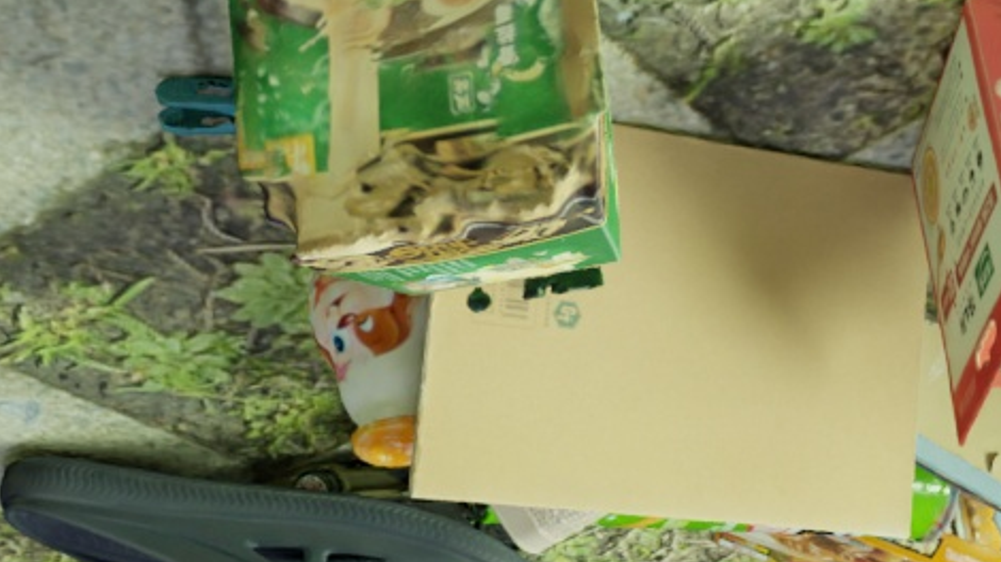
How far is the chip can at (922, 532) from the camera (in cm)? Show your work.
Opposite edges: (485, 514), (954, 508)
Actual size across the line of sight ~ 22.5 cm
Apparent size = sqrt((954 - 485)**2 + (514 - 508)**2) = 469 px
Focal length ~ 1950 px
Distance = focal length * actual size / apparent size = 1950 * 22.5 / 469 = 93.6 cm
